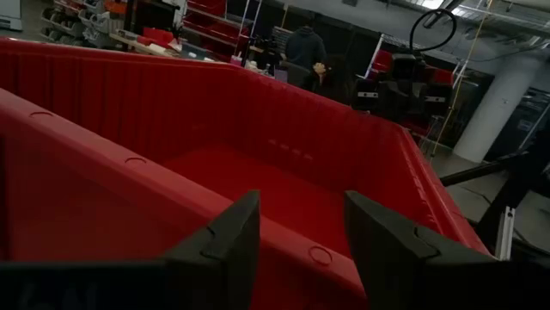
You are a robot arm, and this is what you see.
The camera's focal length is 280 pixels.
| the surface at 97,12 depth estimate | 245.0 centimetres. |
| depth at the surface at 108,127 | 39.5 centimetres. |
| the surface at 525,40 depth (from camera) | 465.5 centimetres. |
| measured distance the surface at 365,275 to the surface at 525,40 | 650.7 centimetres. |
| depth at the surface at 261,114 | 68.4 centimetres. |
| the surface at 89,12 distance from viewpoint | 252.3 centimetres. |
